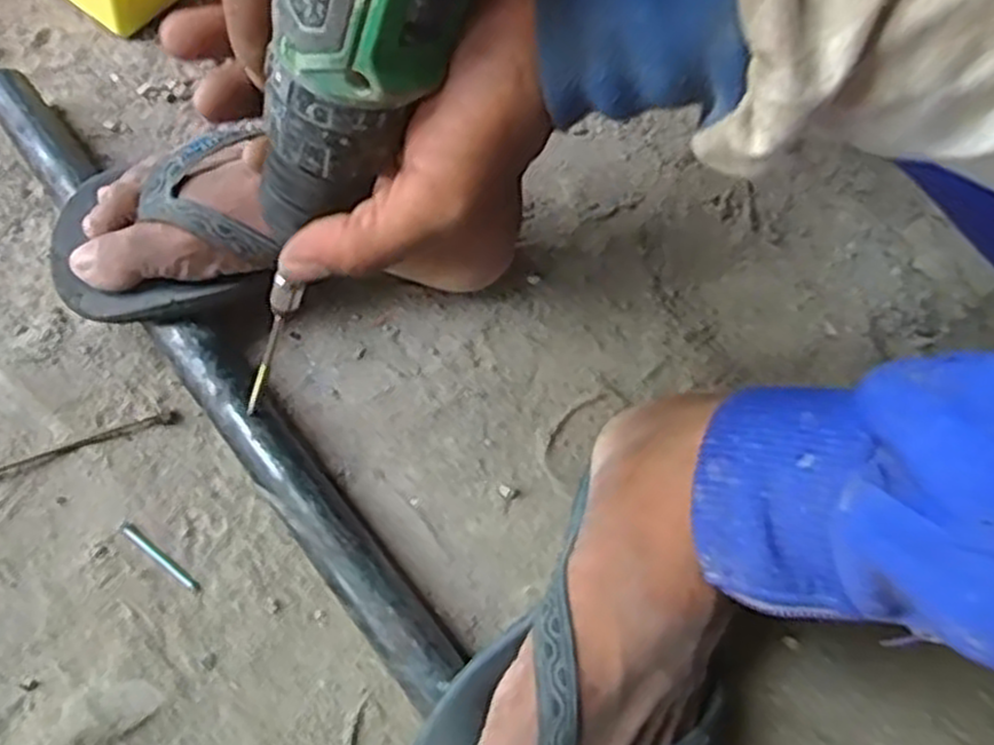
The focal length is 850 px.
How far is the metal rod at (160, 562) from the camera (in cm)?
42.1
